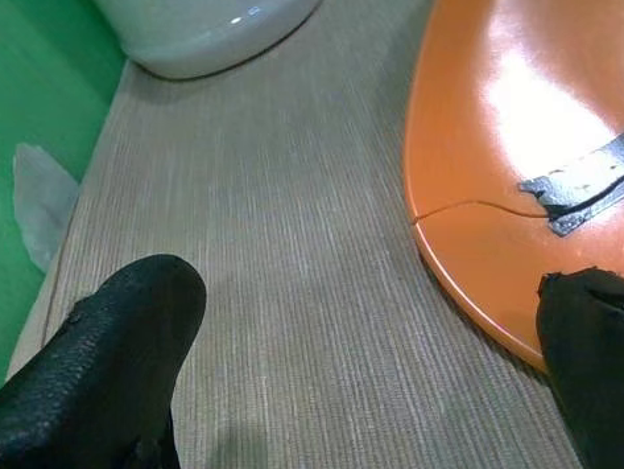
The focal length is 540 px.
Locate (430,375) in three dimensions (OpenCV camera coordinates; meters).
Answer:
(0.026, 0.031, 0.118)

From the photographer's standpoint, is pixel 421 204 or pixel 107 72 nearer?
pixel 421 204

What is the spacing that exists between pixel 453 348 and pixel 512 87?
7.7cm

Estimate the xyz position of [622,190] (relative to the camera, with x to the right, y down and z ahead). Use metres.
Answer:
(0.072, -0.010, 0.123)

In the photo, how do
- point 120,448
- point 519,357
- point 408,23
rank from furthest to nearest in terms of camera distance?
point 408,23 → point 519,357 → point 120,448

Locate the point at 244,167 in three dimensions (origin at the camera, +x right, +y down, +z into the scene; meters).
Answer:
(-0.024, -0.024, 0.194)

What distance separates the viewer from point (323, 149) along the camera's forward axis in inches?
7.18

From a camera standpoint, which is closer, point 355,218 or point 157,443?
point 157,443

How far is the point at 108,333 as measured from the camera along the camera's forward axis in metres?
0.07

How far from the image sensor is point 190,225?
18.5 cm

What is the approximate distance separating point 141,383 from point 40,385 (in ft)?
0.05

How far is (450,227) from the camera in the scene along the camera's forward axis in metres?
0.13

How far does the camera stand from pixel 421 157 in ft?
0.47

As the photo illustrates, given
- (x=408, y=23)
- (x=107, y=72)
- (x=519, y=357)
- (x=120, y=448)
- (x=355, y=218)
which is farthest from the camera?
(x=107, y=72)

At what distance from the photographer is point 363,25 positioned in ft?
0.74

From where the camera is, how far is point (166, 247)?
18.1cm

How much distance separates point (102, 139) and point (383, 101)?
0.13m

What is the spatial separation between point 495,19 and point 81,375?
0.492ft

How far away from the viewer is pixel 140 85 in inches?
10.39

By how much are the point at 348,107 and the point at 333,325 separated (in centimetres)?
8.9

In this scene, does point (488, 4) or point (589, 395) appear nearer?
point (589, 395)

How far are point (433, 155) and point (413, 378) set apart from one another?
0.06 m

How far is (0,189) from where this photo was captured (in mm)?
184
